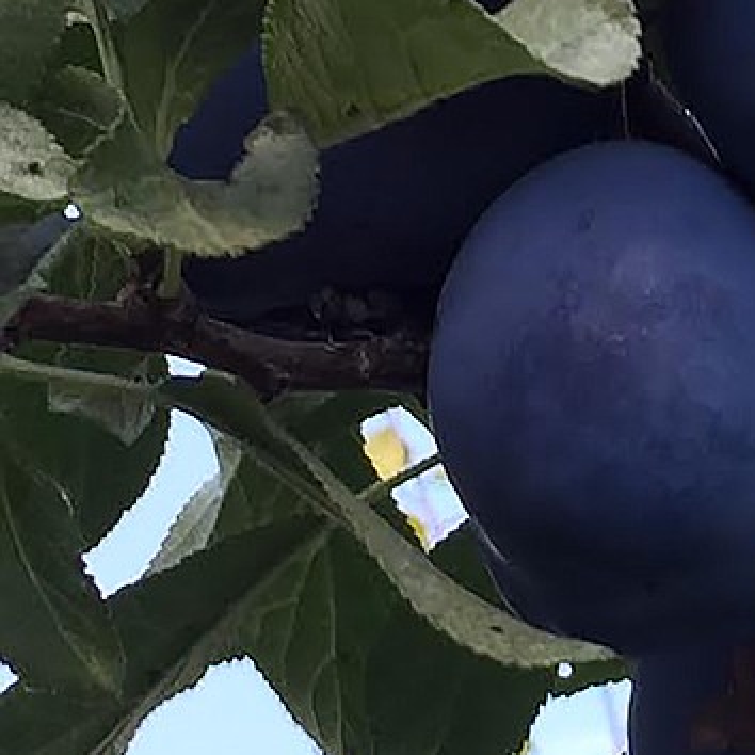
1. camera to the green leaf located at (374, 534) distance pls
I need it in inches. Say it as you would aloud.
Sixteen inches
